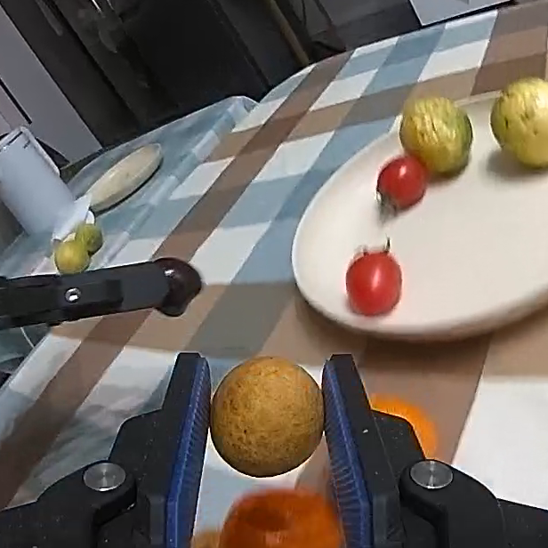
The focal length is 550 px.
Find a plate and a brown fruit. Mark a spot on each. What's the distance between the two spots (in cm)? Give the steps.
Plate: pixel (136, 168), depth ≈ 106.6 cm
Brown fruit: pixel (264, 417), depth ≈ 11.4 cm
Gap across the image ≈ 31.1 cm
Depth gap = 106.6 - 11.4 = 95.2 cm
Total distance = √(gap across the image² + depth gap²) = √(31.1² + 95.2²) = 100.2 cm
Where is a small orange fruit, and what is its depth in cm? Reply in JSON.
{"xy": [279, 534], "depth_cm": 16.2}
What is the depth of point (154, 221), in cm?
56.5
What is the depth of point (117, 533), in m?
0.07
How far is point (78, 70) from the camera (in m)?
2.82
